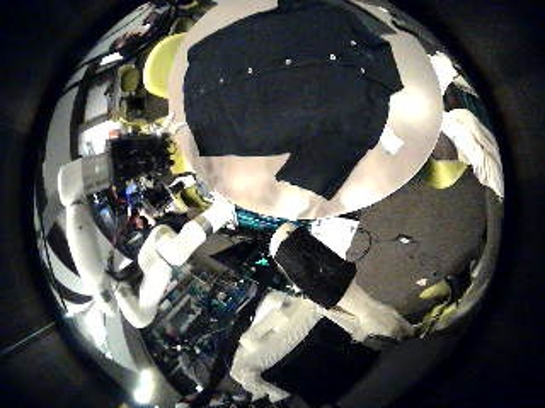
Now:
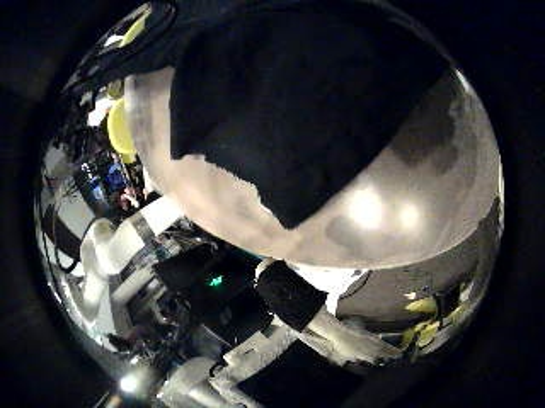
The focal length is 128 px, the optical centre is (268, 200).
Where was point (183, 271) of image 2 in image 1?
[235, 257]
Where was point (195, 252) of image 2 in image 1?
[238, 246]
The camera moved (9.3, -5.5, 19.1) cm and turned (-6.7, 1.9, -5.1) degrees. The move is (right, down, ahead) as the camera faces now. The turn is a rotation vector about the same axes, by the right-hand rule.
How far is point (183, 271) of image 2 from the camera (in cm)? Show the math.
Same point in image 1: (235, 257)
Lens distortion: too large to triangulate
Estimated depth: about 31.3 cm
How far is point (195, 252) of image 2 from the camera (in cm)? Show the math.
Same point in image 1: (238, 246)
Lens distortion: too large to triangulate
Estimated depth: about 41.2 cm
